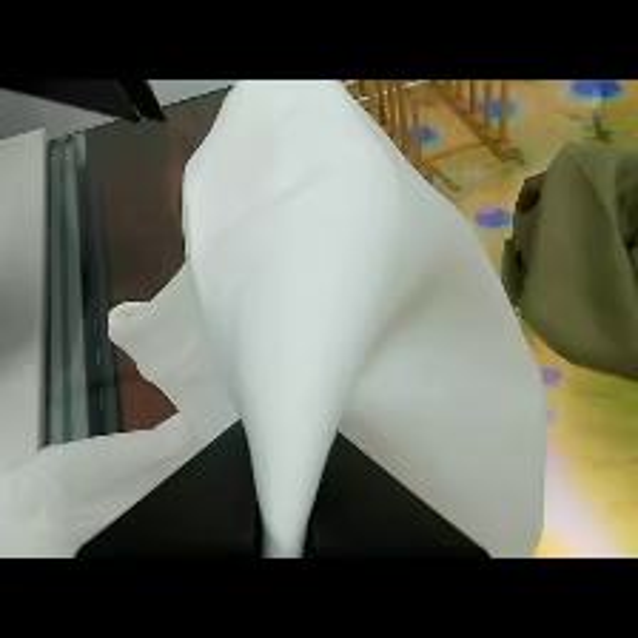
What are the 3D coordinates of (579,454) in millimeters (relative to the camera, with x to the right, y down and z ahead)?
(218, 73, 471)

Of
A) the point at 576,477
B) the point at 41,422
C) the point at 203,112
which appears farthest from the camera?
the point at 203,112

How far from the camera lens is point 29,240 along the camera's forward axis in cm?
86.9

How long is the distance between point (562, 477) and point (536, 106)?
1.799ft

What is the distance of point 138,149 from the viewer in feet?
3.366

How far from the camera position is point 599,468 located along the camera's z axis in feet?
1.516

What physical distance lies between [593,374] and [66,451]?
435 millimetres

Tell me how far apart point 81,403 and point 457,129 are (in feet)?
1.859

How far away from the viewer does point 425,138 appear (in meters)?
0.828

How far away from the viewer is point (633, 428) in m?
0.479

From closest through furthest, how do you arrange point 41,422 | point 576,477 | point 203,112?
1. point 576,477
2. point 41,422
3. point 203,112

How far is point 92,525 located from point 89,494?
29 millimetres

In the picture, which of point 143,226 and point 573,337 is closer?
point 573,337

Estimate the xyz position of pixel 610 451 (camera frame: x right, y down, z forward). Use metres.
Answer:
(0.239, 0.071, 0.469)

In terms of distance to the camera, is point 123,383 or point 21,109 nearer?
point 123,383

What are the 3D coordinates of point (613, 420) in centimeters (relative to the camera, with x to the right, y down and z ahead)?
(25.0, 5.0, 48.6)

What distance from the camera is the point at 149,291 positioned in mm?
760

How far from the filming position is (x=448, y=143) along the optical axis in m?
0.805

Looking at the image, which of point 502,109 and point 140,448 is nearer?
point 140,448

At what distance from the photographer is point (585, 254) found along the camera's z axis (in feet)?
1.709

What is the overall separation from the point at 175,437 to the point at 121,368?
149 millimetres

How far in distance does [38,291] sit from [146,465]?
0.344 meters

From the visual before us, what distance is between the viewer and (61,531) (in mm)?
511
